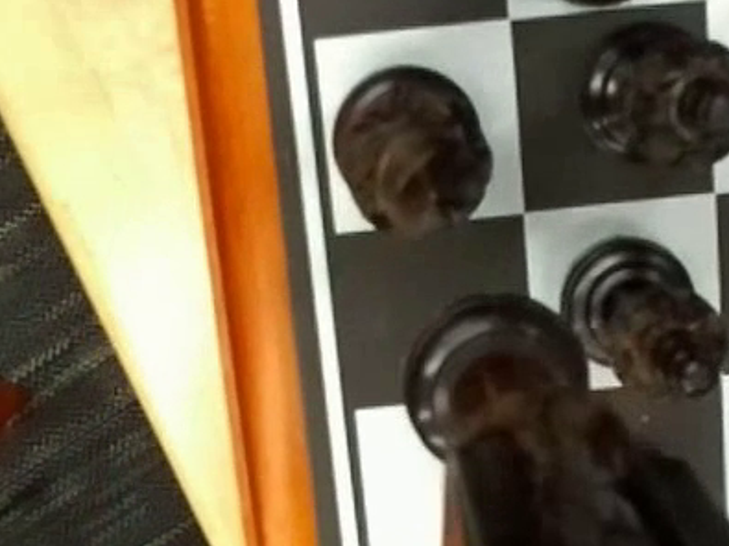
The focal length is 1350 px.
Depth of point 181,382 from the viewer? 31.6 cm
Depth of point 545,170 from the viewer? 28.6 cm
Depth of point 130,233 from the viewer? 31.0 cm
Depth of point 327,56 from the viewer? 28.3 cm
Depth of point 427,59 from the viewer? 28.2 cm
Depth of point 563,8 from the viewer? 28.0 cm
